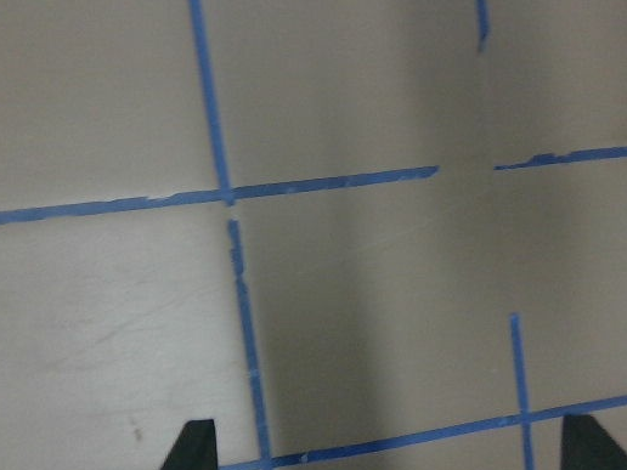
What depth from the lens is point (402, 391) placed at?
1.656 feet

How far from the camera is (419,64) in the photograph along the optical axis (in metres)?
0.482

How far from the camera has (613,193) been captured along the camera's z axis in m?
0.513

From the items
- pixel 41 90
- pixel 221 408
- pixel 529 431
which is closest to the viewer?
pixel 41 90

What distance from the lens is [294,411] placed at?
495 millimetres

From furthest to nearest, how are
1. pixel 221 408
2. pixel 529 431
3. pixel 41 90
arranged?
pixel 529 431 → pixel 221 408 → pixel 41 90

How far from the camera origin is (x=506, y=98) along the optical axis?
49.3 centimetres

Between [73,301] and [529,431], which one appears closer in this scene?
[73,301]

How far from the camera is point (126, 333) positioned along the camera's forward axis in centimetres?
47.3

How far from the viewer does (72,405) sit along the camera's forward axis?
0.473 meters

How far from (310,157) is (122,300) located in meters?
0.195

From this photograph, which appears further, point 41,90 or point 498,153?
point 498,153

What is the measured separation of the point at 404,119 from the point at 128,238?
0.826ft

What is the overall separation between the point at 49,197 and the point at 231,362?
199 millimetres

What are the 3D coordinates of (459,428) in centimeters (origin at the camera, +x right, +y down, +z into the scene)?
(13.4, 17.7, 51.4)

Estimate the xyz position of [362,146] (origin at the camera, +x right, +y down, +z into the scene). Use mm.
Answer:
(42, -76, 482)

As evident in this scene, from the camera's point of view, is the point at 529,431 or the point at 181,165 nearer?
the point at 181,165

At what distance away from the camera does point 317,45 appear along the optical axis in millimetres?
471

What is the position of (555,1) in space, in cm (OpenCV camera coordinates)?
(21.7, -20.9, 49.2)

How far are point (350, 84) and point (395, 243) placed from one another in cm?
14.3

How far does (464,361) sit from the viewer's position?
20.05 inches

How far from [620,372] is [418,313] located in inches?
8.33

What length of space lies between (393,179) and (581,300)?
21.5 centimetres
